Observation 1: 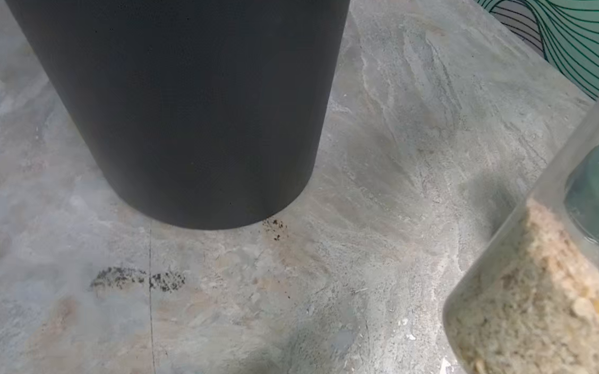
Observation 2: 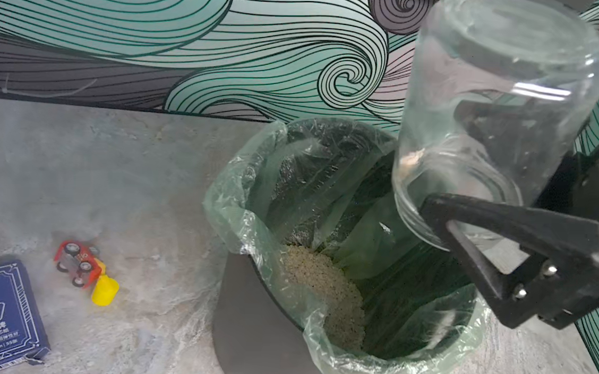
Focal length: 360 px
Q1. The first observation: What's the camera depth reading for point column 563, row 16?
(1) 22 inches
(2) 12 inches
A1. 1

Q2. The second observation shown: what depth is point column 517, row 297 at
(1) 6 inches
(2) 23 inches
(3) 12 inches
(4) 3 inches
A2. 1

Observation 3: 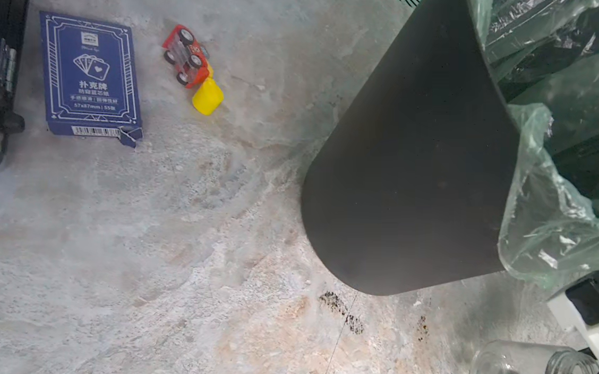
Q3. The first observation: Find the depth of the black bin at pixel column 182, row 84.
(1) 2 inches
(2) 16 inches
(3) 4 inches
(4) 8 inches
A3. 4

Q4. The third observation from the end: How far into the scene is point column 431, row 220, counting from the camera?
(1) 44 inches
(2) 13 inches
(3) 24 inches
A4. 2

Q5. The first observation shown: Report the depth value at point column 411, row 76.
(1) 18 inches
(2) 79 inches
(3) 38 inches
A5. 1

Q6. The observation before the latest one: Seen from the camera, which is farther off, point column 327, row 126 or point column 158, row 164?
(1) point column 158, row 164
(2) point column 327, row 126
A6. 1

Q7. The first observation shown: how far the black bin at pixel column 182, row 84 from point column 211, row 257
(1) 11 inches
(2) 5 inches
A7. 2

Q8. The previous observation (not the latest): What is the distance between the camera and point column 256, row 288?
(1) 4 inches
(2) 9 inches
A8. 2

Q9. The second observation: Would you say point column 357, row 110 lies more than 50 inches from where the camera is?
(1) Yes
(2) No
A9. 2

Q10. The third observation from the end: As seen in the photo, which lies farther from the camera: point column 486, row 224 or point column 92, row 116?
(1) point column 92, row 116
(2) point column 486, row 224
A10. 2

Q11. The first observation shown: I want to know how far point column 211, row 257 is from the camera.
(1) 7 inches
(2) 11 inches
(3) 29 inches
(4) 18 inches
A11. 2

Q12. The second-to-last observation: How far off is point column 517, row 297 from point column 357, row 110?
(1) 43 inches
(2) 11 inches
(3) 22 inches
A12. 3

